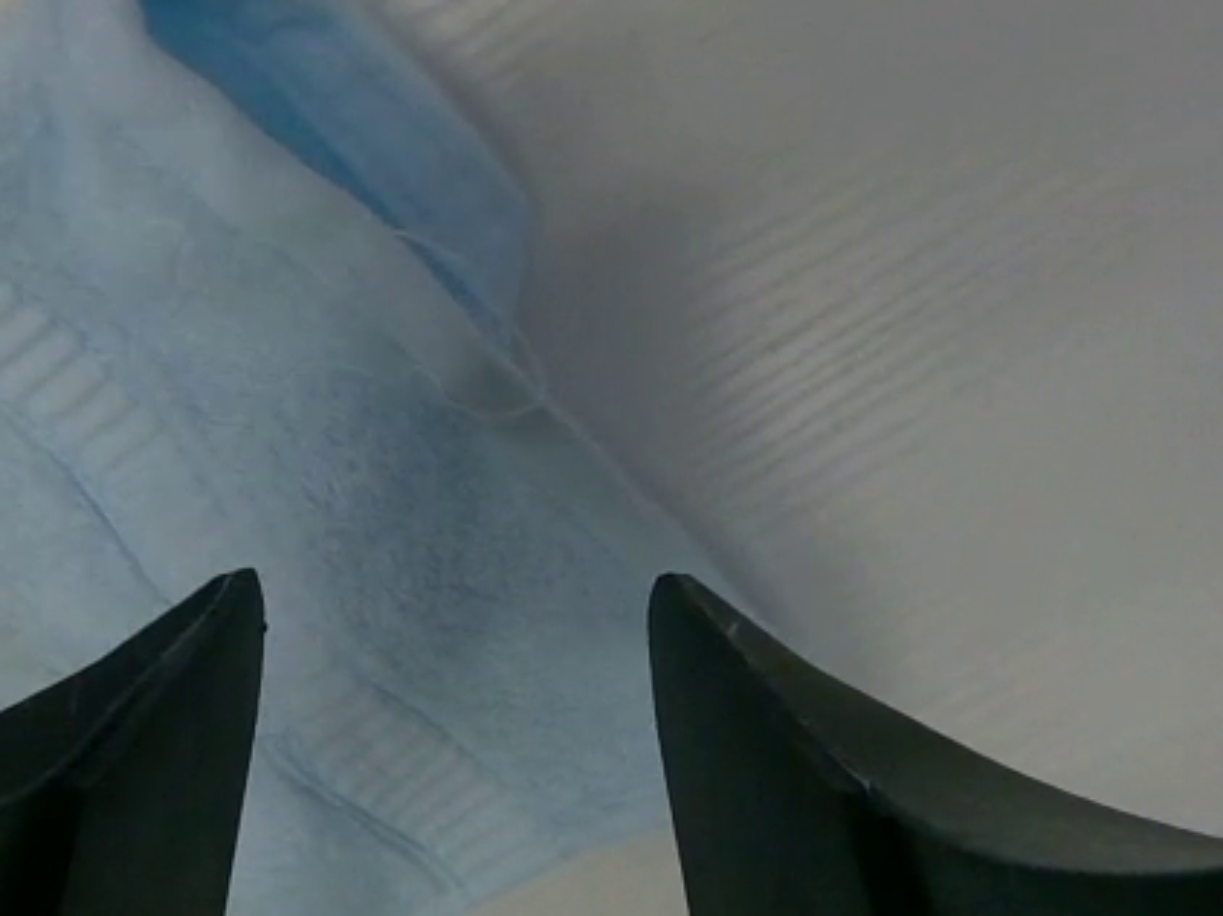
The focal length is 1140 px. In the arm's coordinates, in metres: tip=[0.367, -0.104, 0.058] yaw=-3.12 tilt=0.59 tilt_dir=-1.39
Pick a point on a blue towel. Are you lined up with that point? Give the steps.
Blue towel: pixel (160, 329)
Going straight down, the gripper lands at: (483, 491)
Gap right in the image ~ -0.053 m
Gap up in the image ~ 0.027 m
Image right, in the arm's axes = (cos(yaw), sin(yaw)) = (cos(-3.12), sin(-3.12)) = (-1.000, -0.022)
Image up, in the arm's axes = (-sin(yaw), cos(yaw)) = (0.022, -1.000)
Move = gap right * image right + gap up * image up = -0.053 * (-1.000, -0.022) + 0.027 * (0.022, -1.000) = (0.054, -0.026) m
Goal = tip + move = (0.367, -0.104) + (0.054, -0.026) = (0.421, -0.130) m
Distance to move = sqrt(0.054**2 + (-0.026)**2) = 0.060 m
Lined up (within 0.02 m)? 0.060 >= 0.02, so no
